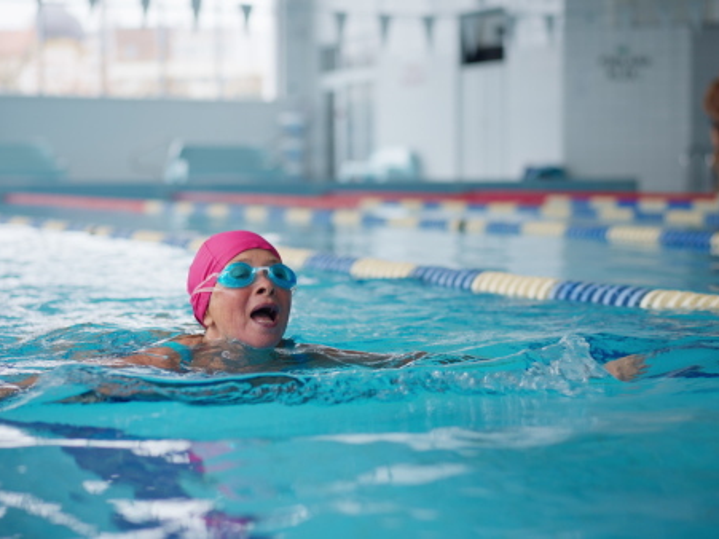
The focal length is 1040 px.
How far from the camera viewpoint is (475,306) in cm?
444

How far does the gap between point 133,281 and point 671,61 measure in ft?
39.3

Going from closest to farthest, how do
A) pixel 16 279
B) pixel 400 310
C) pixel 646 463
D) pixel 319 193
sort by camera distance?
pixel 646 463
pixel 400 310
pixel 16 279
pixel 319 193

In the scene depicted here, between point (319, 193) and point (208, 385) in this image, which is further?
point (319, 193)

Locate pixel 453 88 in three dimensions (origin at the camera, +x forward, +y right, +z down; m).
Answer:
(18.45, 1.68, -3.22)

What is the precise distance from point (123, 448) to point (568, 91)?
1472cm

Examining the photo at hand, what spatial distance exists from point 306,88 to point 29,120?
608 centimetres

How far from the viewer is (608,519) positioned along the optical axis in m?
1.72

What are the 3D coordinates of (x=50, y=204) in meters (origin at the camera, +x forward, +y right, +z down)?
(13.39, -4.00, -0.83)

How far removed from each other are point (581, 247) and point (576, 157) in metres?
9.36

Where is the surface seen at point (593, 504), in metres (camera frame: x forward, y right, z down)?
(1.79, 0.41, 0.41)

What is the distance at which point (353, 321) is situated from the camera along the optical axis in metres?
4.19

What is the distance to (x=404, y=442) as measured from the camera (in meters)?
2.19

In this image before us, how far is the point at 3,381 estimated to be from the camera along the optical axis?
2739 mm

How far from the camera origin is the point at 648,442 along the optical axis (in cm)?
215

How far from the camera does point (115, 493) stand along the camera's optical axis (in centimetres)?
187

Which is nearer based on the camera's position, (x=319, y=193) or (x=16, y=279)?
(x=16, y=279)

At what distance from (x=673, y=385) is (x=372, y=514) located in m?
1.21

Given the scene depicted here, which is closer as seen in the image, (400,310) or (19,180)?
(400,310)

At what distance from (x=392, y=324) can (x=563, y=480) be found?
2168 millimetres

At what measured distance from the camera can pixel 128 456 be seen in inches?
82.1

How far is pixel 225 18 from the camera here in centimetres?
2140

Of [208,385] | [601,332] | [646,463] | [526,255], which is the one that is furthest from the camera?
[526,255]
